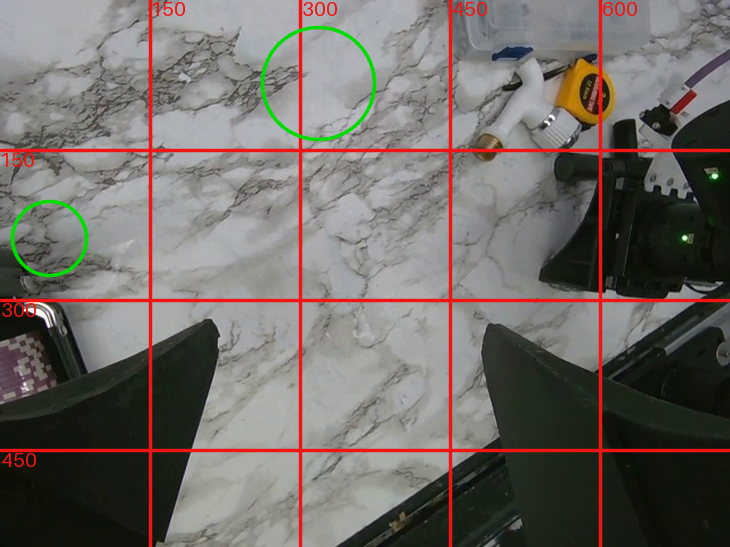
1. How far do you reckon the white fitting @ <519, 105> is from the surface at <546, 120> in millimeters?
Approximately 29 millimeters.
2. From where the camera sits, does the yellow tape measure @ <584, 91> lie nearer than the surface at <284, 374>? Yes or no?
No.
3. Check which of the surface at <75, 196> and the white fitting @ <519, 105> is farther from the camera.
The white fitting @ <519, 105>.
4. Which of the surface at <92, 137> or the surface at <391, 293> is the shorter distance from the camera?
The surface at <92, 137>.
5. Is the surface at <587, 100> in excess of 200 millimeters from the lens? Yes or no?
Yes.
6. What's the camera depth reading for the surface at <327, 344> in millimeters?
Approximately 375 millimeters.
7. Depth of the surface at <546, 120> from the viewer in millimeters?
Approximately 409 millimeters.
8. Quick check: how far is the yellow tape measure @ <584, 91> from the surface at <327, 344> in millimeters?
Approximately 348 millimeters.
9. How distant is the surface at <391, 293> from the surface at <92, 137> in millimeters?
Approximately 254 millimeters.
